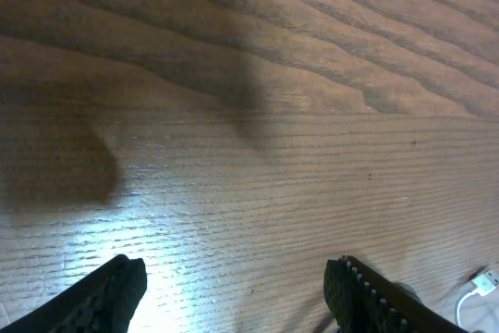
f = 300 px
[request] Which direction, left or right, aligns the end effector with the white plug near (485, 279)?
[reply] right
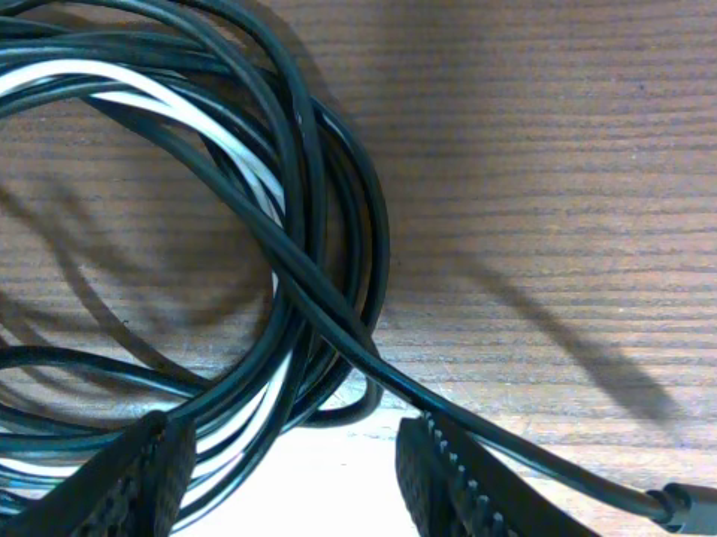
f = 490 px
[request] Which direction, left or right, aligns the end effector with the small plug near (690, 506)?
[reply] right
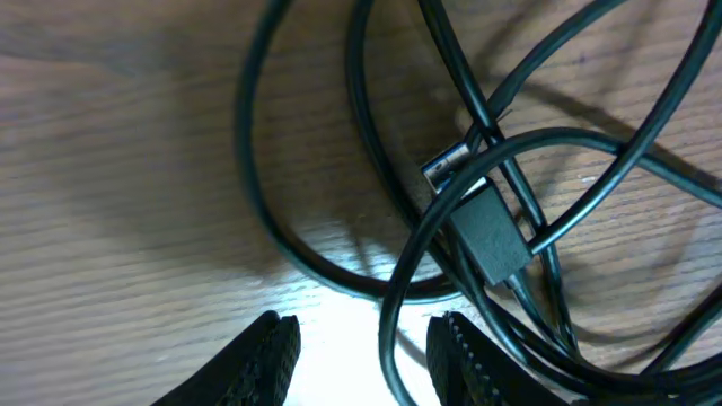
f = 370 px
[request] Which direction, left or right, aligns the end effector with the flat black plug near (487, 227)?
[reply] right
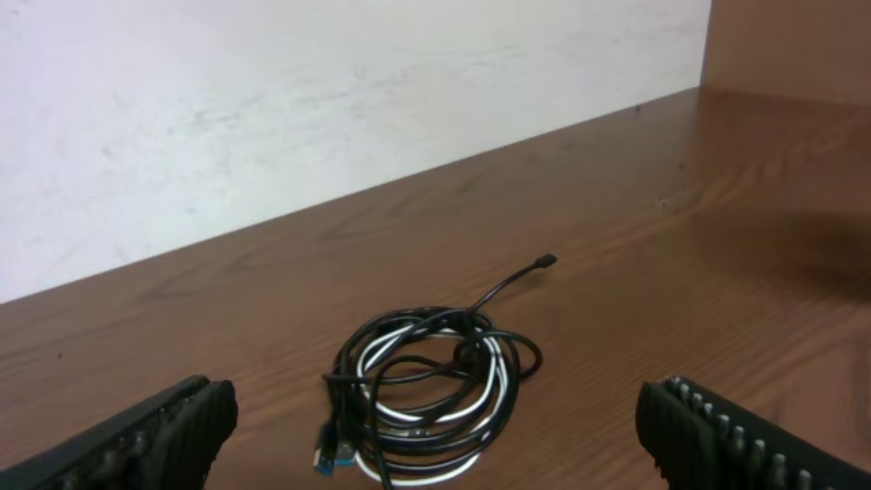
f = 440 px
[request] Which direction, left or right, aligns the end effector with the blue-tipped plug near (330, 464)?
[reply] left
